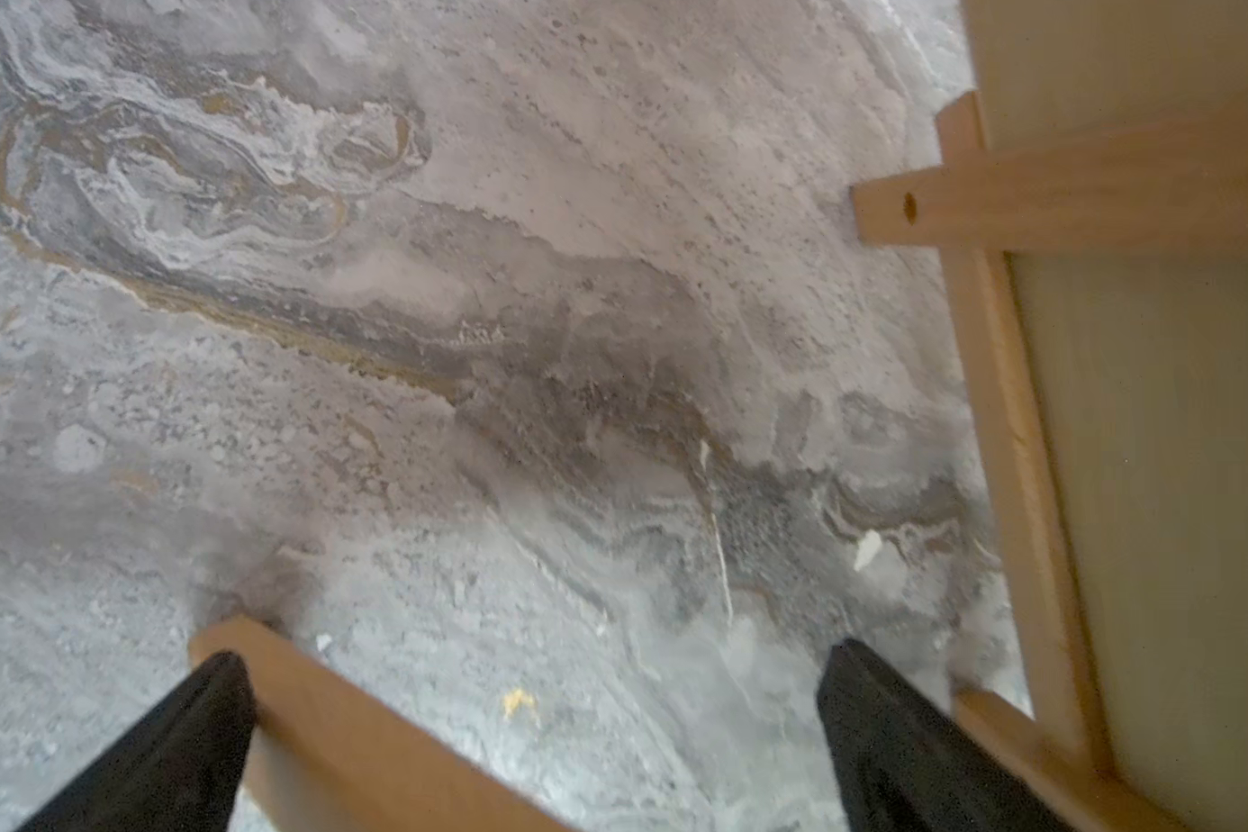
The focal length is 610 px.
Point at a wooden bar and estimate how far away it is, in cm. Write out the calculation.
Pixel: (977, 275)
Edge pixels: (971, 249), (1080, 768)
Size in the image = √((1080 − 971)² + (768 − 249)²) = 530 px
Actual size ≈ 11.7 cm
Depth = focal length × actual size ÷ size in the image = 610 × 11.7 ÷ 530 = 13.5 cm
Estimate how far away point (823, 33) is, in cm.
19.9
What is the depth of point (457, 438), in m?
0.159
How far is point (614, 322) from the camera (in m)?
0.173
